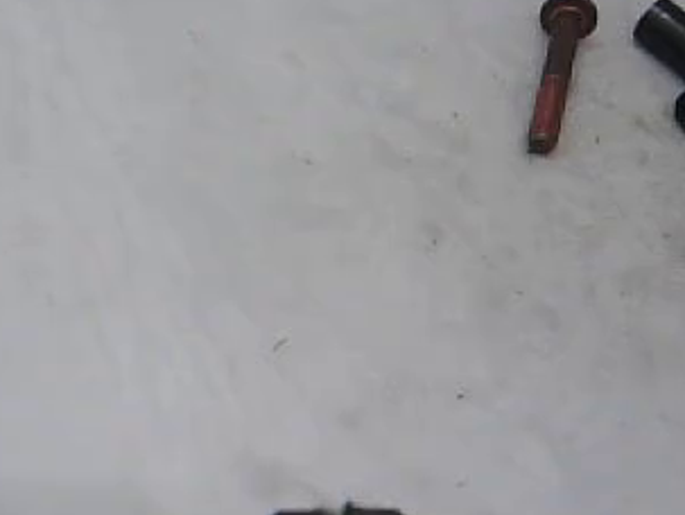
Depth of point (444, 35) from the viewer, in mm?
I'd estimate 399 millimeters.
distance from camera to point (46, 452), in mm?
I'd estimate 263 millimeters.
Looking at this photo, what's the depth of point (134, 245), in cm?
That's 30.7 centimeters.
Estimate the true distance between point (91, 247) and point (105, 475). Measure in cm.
It comes to 6.9 centimeters.
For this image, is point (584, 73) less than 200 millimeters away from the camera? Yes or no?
No
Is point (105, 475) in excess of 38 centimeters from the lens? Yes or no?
No
